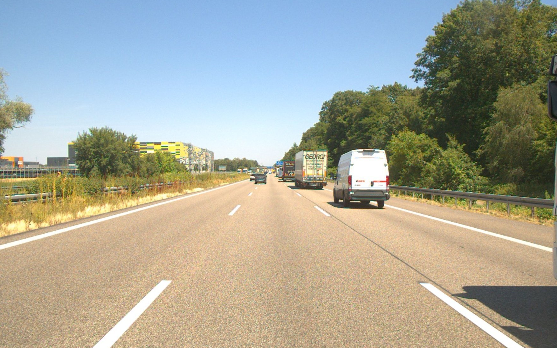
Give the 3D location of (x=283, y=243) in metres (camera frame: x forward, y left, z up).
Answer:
(11.66, -0.11, -1.51)

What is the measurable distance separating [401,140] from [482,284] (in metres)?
45.6

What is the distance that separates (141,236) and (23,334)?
7838 mm

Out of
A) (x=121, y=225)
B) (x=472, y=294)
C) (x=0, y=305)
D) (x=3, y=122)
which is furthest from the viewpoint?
(x=3, y=122)

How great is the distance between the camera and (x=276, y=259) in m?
9.47

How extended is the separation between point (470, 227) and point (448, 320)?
35.5ft

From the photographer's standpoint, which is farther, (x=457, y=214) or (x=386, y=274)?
(x=457, y=214)

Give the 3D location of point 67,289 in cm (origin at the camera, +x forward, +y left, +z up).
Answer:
(692, 283, -148)

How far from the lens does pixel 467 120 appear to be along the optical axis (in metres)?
79.0

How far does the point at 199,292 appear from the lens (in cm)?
686

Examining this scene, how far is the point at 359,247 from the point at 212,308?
18.6 feet

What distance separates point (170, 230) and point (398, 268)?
749 cm

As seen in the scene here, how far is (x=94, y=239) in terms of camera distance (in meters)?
12.2

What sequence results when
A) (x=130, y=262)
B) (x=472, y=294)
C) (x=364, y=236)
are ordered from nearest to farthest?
1. (x=472, y=294)
2. (x=130, y=262)
3. (x=364, y=236)

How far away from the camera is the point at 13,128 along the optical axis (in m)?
57.6

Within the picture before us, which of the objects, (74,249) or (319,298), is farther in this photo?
(74,249)

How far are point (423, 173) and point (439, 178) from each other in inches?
159

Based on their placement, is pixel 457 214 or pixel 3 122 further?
pixel 3 122

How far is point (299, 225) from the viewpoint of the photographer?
1588cm

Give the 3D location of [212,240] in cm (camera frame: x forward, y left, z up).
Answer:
(1226, 157, -150)

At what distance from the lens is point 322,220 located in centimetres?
1750

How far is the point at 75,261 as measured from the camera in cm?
915

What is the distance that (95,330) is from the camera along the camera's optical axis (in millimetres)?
5106
